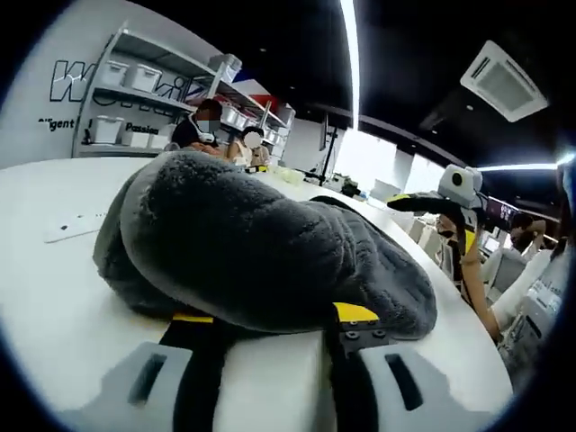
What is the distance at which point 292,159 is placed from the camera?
19.643ft

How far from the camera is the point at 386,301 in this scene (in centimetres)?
12.4

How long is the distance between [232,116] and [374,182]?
4.545m

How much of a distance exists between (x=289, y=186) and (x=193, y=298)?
0.948 meters

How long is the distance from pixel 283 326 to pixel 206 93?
330.6 centimetres

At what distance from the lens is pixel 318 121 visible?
5570 millimetres

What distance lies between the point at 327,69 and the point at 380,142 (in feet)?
10.898

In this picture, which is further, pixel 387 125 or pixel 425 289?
pixel 387 125

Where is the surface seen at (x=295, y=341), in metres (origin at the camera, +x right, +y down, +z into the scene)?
(0.010, 0.086, 0.113)

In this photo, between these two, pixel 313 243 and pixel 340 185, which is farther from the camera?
pixel 340 185

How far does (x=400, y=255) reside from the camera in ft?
0.595

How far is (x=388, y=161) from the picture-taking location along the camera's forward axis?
508.5 cm

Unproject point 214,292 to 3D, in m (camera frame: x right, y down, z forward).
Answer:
(-0.034, 0.037, 0.087)

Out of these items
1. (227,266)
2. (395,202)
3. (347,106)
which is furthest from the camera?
(347,106)

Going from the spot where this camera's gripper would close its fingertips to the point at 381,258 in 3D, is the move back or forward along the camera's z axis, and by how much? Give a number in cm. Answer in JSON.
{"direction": "forward", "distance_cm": 4.5}

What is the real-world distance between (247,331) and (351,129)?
645.0 cm

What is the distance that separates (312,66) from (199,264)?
3.865 metres

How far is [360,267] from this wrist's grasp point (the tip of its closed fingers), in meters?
0.063

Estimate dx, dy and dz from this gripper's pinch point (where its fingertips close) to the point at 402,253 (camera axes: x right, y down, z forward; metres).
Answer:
(0.144, -0.009, 0.064)

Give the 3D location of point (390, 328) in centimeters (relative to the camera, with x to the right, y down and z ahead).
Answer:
(9.1, 9.3, 12.0)

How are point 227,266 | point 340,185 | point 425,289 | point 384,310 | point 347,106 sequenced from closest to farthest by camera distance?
1. point 227,266
2. point 384,310
3. point 425,289
4. point 340,185
5. point 347,106

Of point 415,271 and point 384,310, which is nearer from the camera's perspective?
point 384,310

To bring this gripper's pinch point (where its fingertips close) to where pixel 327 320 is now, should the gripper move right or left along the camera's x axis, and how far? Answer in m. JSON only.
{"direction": "right", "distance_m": 0.035}

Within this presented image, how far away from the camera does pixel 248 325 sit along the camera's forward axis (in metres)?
0.097

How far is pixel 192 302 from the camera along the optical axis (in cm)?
8.3

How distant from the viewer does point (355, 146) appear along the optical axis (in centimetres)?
536.0

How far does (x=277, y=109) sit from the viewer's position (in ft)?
14.979
